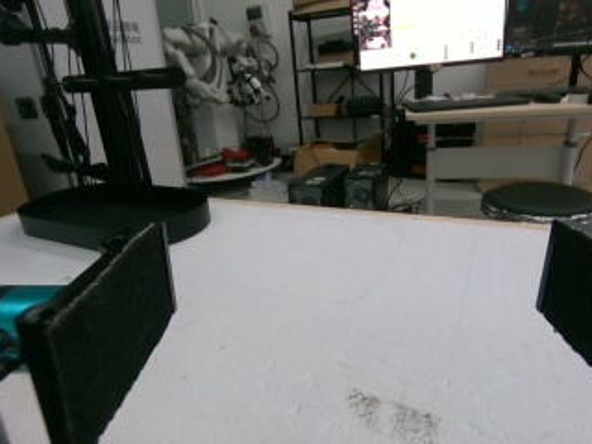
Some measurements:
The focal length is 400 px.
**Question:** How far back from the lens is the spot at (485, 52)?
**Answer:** approx. 1.58 m

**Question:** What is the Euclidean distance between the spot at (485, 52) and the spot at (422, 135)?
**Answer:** approx. 1.21 m

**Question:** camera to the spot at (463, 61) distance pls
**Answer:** approx. 1.62 m

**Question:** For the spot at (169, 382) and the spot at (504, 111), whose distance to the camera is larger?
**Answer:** the spot at (504, 111)

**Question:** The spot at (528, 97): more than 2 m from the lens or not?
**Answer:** no

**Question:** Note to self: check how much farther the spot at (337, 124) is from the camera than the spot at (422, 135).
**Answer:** approx. 0.63 m

